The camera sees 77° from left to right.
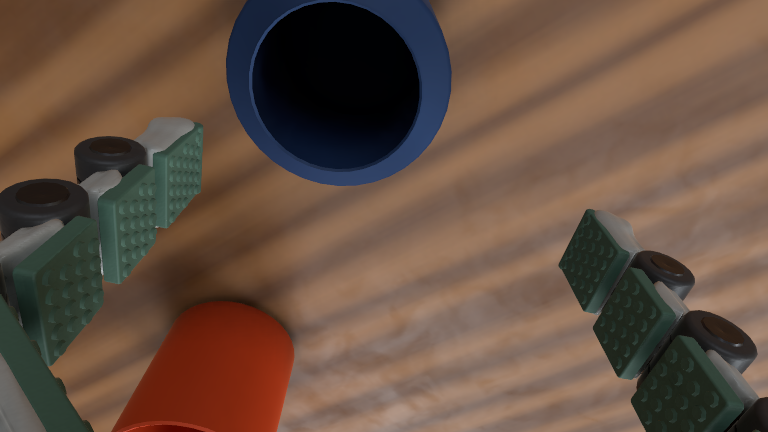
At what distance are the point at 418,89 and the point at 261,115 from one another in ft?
0.275

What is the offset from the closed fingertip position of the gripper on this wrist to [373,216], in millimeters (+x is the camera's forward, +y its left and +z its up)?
(146, 9, -6)

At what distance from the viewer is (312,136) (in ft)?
0.721

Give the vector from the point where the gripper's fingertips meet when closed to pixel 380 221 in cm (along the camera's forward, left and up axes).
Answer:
(14.7, 0.5, -0.9)

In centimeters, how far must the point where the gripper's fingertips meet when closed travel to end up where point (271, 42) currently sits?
11.7

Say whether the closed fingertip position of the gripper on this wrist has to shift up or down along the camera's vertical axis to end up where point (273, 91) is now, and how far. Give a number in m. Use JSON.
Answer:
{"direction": "up", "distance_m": 0.050}

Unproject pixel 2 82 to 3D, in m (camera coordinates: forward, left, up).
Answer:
(0.259, 0.204, 0.072)

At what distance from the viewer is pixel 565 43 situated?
0.792 ft

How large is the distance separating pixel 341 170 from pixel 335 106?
8.9 cm

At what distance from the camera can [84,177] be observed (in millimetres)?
110

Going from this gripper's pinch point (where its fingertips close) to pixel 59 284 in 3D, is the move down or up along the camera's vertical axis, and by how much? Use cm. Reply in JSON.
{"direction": "down", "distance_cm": 1.7}

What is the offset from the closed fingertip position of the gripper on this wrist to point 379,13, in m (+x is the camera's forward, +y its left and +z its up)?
(0.001, 0.004, 0.057)

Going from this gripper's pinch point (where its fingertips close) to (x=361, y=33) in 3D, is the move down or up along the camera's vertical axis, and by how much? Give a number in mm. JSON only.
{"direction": "up", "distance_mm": 84}

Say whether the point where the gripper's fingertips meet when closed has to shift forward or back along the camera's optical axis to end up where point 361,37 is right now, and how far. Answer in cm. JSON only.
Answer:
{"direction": "forward", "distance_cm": 8.9}

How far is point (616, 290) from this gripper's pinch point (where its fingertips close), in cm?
6.7

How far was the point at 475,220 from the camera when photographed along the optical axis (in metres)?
0.295

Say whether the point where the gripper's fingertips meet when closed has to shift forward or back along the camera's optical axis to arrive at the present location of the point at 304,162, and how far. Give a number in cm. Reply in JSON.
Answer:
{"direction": "forward", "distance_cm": 2.8}

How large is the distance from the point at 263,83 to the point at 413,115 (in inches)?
2.63

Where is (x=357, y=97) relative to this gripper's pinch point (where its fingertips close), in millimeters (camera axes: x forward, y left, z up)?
(105, 17, 57)

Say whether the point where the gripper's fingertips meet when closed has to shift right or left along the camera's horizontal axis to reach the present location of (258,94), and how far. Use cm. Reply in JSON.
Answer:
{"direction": "left", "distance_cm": 5.4}
